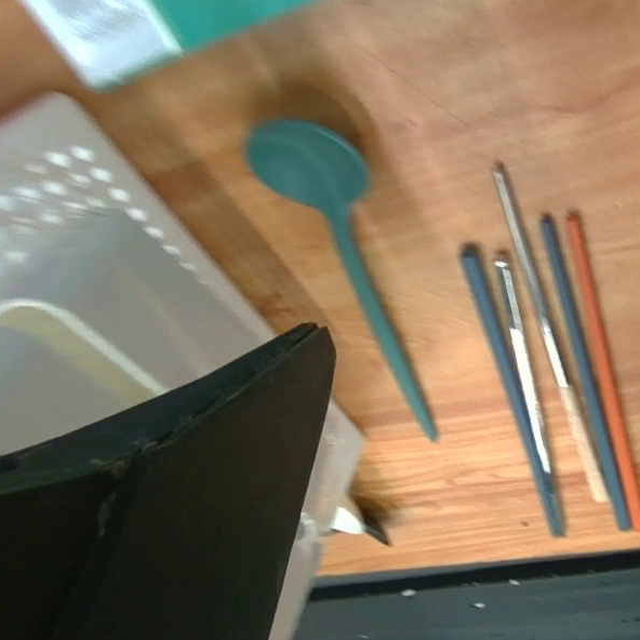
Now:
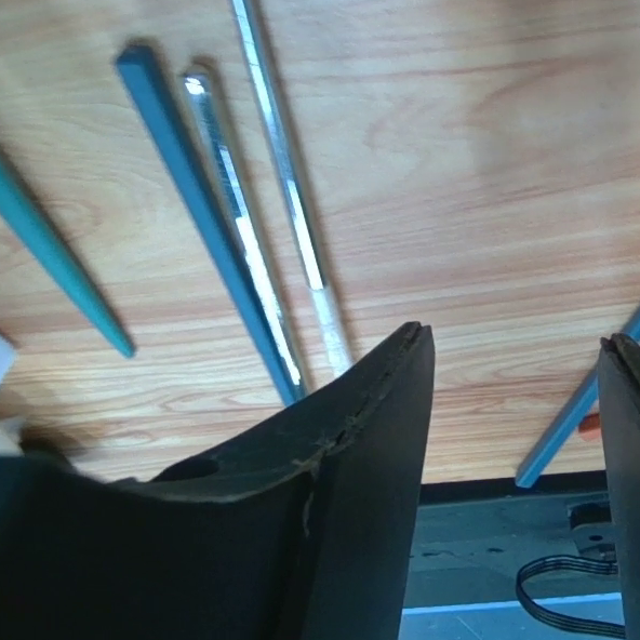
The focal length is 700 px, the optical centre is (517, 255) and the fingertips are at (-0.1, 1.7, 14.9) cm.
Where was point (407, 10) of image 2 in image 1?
[619, 215]
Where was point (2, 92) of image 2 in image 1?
[393, 277]
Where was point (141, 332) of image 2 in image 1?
[444, 423]
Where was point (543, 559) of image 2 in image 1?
out of view
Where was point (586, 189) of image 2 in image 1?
out of view
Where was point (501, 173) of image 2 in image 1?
out of view
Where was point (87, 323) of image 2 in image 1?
[412, 418]
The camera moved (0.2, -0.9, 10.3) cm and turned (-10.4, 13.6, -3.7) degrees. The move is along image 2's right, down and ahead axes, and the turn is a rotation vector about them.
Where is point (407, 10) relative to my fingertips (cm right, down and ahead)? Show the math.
Match in image 1: (619, 215)
Lens distortion: small
Corrected for the turn = (619, 215) rotated by (10.4, -13.6, 3.7) degrees = (459, 86)
Parallax in y = 86 - 10 = 76 px
Pixels from centre = 86 - 255 = -169 px
Depth = (focal length * move down - pixels from centre * move ahead) / parallax = (700 * (-0.9) - (-169) * 10.3) / 76 = (-630 - (-1740.7)) / 76 = 1110.7 / 76 = 14.6 cm
Right of the camera = (x - centre x) * depth / focal length = (407 - 517) * 14.6 / 700 = -2.3 cm
Down from the camera = (y - centre y) * depth / focal length = (10 - 255) * 14.6 / 700 = -5.1 cm
Offset = (right, down, depth) - fingertips = (-2.3, -5.1, 14.6) - (-0.1, 1.7, 14.9) = (-2.2, -6.8, -0.3) cm
Is that point where the fingertips would close? no
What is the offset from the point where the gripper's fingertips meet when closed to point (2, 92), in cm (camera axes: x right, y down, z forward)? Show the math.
Match in image 1: (393, 277)
Lens distortion: small
Corrected for the turn = (393, 277) rotated by (10.4, -13.6, 3.7) degrees = (210, 131)
Parallax in x = 210 - 2 = 208 px
Pixels from centre = 210 - 517 = -307 px
Depth = (focal length * move right - pixels from centre * move ahead) / parallax = (700 * 0.2 - (-307) * 10.3) / 208 = (140 - (-3162.1)) / 208 = 3302.1 / 208 = 15.9 cm
Right of the camera ~ -11.9 cm
Down from the camera ~ -3.8 cm
Offset = (right, down, depth) - fingertips = (-11.9, -3.8, 15.9) - (-0.1, 1.7, 14.9) = (-11.8, -5.5, 1.0) cm
Is that point where the fingertips would close? no
